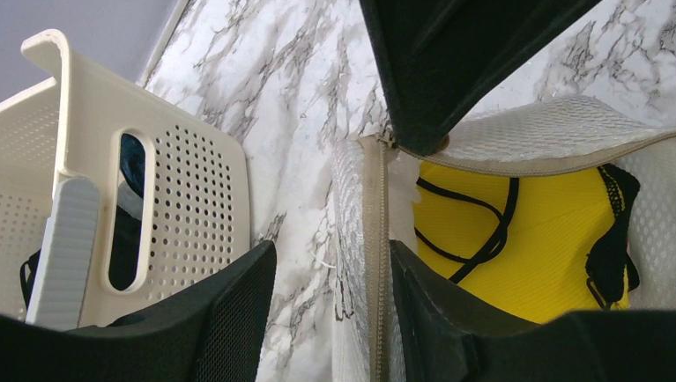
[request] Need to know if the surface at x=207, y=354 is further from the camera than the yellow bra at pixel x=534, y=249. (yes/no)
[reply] No
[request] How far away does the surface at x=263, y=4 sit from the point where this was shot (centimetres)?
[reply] 47 centimetres
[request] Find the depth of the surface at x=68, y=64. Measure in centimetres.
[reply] 25 centimetres
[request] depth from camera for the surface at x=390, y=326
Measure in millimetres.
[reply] 121 millimetres
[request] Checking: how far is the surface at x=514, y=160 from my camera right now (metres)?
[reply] 0.14 metres
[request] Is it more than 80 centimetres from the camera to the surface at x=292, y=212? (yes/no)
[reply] No
